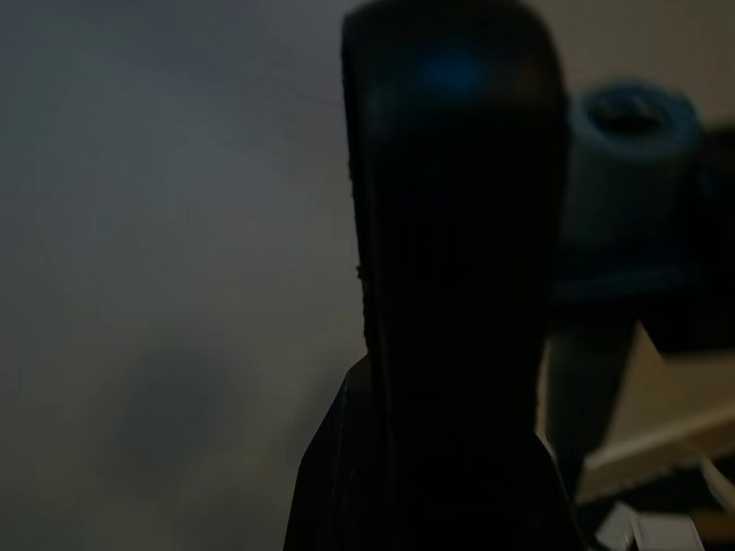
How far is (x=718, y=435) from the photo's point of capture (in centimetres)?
79.7

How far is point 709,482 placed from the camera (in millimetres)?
812

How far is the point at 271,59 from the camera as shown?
0.31 metres

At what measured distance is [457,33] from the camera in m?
0.04

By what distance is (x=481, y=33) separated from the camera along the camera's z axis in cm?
4.4

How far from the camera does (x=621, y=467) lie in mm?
803

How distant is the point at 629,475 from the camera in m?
0.81

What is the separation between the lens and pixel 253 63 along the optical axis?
311 mm
